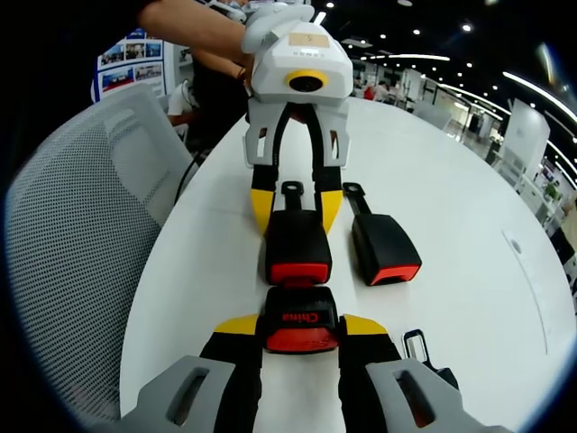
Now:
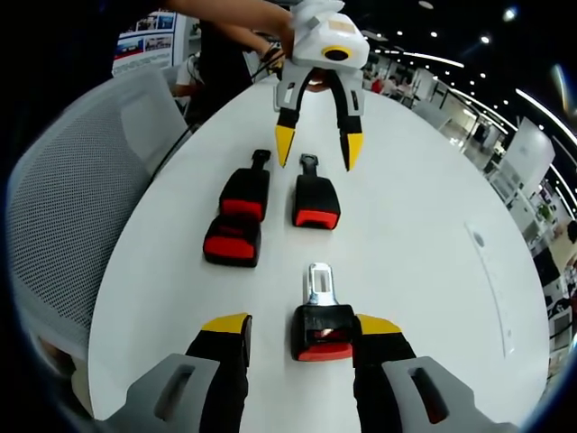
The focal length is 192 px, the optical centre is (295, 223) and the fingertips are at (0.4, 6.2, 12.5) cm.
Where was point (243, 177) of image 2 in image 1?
[281, 227]
